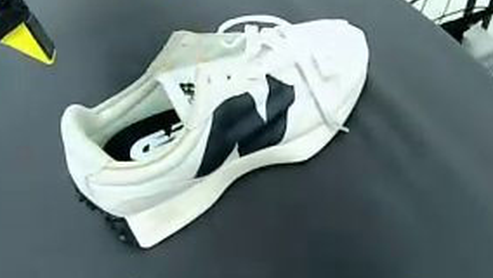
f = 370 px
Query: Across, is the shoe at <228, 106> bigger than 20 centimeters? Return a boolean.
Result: false
